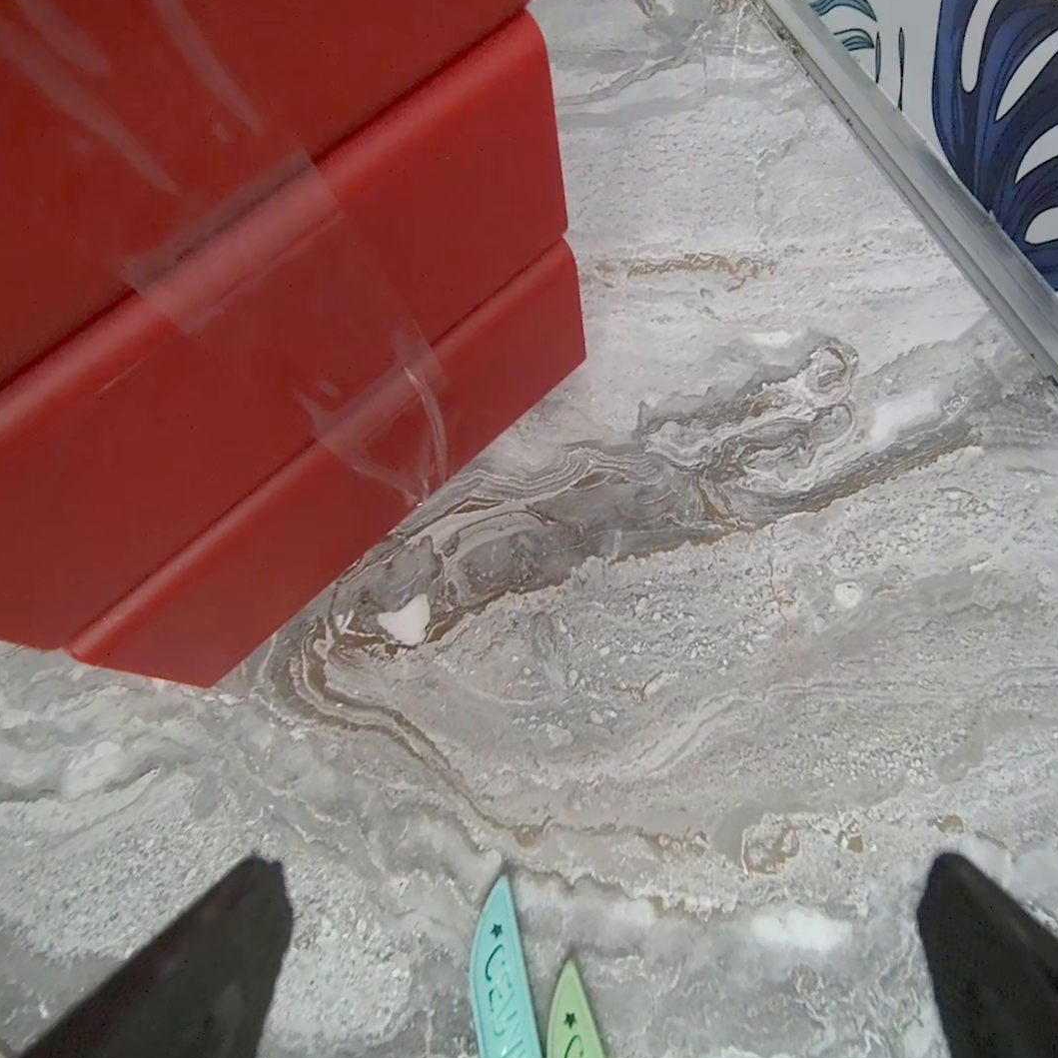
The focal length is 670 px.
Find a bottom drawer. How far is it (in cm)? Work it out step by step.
Location: (207, 609)
Endpoints: (130, 672), (579, 301)
Size in the image = sqrt((579 - 130)^2 + (672 - 301)^2) = 582 px
Physical size: about 20.3 cm
Depth = focal length * physical size / size in the image = 670 * 20.3 / 582 = 23.4 cm
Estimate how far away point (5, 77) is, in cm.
11.0
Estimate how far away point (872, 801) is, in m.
0.245
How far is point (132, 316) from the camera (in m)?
0.150
